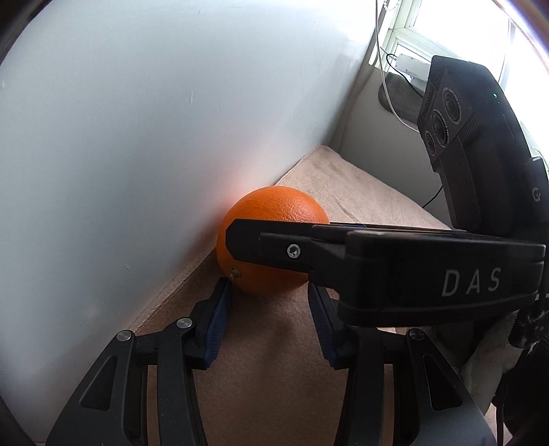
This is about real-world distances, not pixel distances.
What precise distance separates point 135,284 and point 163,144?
72 mm

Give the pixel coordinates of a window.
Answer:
(446, 27)

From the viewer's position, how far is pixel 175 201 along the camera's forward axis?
0.093 m

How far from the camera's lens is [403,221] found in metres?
0.260

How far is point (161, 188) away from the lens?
0.258ft

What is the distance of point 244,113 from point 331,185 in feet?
0.620

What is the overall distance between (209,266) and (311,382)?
107 mm

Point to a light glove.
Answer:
(490, 349)

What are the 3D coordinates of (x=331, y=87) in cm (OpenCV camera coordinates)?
(7.8, -18.0, 21.9)

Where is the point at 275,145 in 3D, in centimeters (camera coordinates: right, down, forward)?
(0.4, -7.0, 16.8)

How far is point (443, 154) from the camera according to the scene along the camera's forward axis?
89 mm

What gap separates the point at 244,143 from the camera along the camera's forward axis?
12.1cm

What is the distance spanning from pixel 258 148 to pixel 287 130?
0.160 feet

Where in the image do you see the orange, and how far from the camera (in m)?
(274, 209), 0.111 m

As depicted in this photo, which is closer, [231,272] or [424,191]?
[231,272]

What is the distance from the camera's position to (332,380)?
0.356 feet

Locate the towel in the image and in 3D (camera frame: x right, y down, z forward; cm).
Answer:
[360, 191], at (12.8, -5.2, 27.8)

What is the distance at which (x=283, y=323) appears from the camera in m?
0.132

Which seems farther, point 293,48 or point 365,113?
point 365,113

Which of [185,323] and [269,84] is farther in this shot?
[269,84]

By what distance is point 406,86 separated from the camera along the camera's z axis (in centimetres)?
30.2

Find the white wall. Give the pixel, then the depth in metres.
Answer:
(137, 137), 0.054 metres
